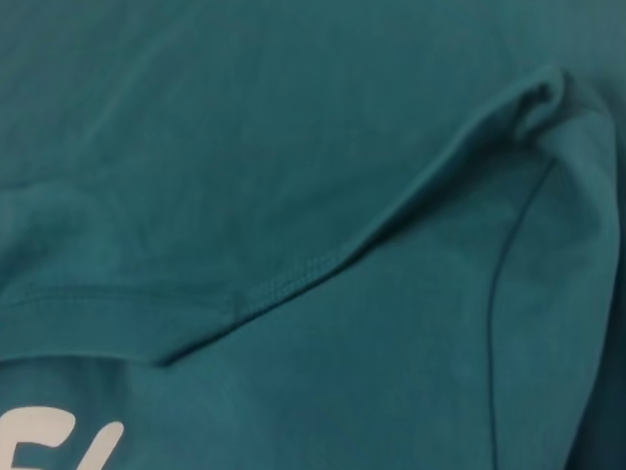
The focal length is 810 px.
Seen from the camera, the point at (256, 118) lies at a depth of 340mm.
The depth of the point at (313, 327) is 274mm.
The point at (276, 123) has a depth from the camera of 333mm.
